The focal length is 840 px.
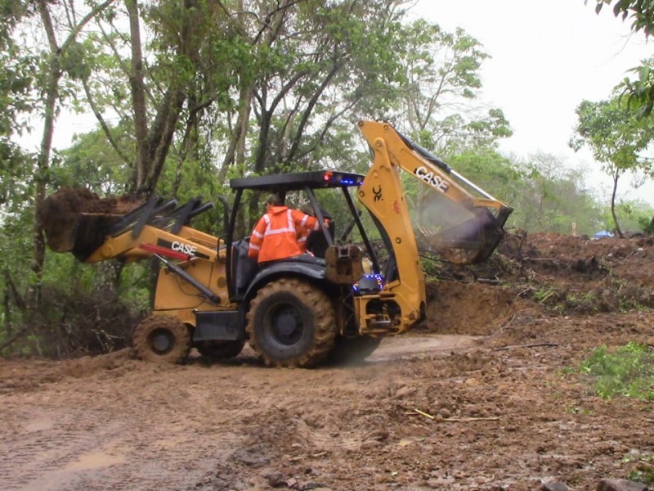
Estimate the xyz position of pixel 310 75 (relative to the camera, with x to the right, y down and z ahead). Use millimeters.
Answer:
(-446, -4516, 22375)

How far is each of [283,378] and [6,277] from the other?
5.11 metres

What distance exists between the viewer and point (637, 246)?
22.8 metres

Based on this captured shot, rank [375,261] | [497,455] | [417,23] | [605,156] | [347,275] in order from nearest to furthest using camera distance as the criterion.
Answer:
1. [497,455]
2. [347,275]
3. [375,261]
4. [605,156]
5. [417,23]

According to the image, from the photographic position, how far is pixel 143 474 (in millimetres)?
5422

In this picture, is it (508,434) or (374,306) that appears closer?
(508,434)

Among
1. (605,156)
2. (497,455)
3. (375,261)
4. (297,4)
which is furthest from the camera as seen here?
(605,156)

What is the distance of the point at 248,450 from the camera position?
233 inches

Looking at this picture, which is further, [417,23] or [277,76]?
[417,23]

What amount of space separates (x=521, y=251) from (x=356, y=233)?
6.26 m

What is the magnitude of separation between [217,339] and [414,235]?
284 centimetres

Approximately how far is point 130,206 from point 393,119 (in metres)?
17.2

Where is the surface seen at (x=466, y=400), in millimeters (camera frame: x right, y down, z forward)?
(1213, 1348, 7312)

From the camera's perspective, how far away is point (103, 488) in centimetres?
511

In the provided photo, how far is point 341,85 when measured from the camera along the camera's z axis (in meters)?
23.7

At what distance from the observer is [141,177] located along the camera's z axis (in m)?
13.7

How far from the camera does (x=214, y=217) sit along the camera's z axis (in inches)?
631

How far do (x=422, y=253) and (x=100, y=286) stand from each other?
6728mm

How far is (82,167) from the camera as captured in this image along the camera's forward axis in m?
23.2

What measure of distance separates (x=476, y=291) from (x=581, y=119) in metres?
16.3

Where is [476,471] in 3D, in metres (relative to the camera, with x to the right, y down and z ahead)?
(0.92, 1.40, 5.19)

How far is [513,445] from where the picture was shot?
18.9 feet

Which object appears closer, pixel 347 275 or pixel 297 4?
pixel 347 275
